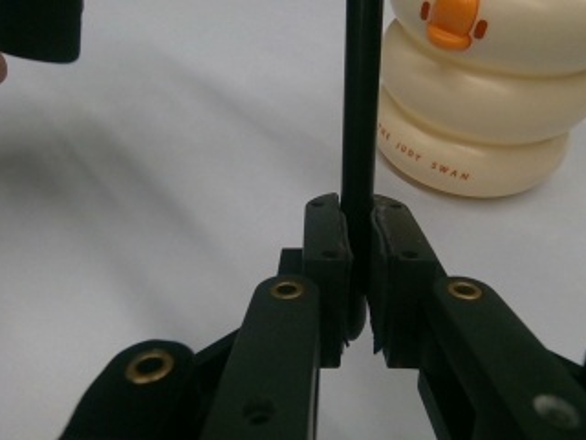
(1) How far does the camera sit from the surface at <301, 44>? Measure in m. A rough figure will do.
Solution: 0.31
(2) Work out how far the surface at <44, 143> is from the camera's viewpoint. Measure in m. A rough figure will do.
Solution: 0.22
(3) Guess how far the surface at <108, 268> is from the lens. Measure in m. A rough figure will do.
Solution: 0.17
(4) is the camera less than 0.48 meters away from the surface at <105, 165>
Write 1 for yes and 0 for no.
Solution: 1
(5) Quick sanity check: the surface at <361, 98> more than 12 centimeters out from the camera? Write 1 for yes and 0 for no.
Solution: 0
